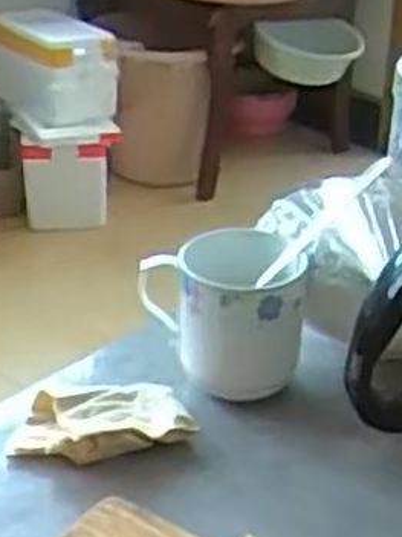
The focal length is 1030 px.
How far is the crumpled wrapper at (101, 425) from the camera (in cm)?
62.2
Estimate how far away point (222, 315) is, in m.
0.621
